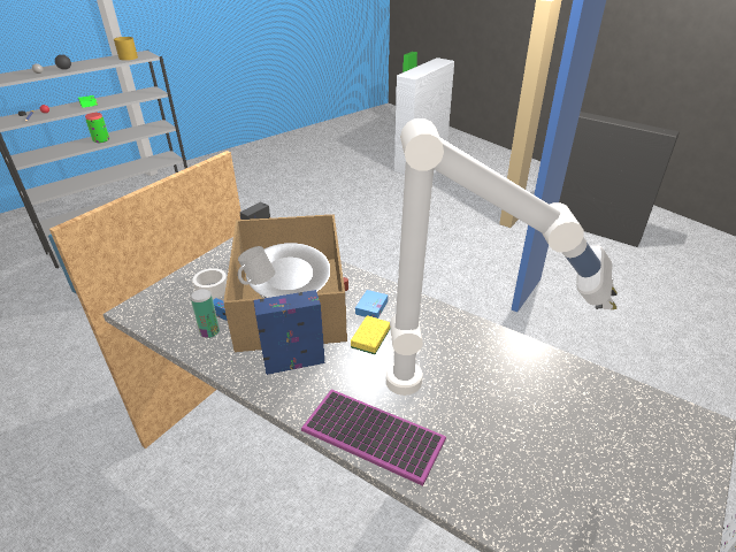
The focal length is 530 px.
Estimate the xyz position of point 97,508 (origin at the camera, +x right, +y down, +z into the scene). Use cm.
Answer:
(-89.7, 77.2, 179.0)

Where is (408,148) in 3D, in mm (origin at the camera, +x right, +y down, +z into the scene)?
(71, -220, 915)

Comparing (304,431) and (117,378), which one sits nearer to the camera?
(304,431)

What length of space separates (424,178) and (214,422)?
59.02 inches

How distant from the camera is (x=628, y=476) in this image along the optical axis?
1.103 meters

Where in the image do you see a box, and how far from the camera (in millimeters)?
[372,304], 1530 millimeters

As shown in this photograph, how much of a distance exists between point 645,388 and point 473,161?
781mm

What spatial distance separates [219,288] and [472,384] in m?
0.787

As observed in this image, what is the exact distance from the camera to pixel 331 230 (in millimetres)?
1688

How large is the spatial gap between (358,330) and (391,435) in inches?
13.48

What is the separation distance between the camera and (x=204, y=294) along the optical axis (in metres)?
1.398

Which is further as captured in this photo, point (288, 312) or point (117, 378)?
point (117, 378)

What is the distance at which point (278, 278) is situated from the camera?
1.562 metres

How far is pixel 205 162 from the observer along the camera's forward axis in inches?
69.10

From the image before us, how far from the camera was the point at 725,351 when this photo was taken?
2339 mm

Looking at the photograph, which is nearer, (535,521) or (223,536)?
(535,521)

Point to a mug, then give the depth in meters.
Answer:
(255, 267), 1.470 meters

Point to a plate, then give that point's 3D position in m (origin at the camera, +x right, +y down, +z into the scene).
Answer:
(293,270), at (-0.221, -0.016, 1.589)

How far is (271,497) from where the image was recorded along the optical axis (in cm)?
181.0

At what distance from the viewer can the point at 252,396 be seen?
1.295 meters
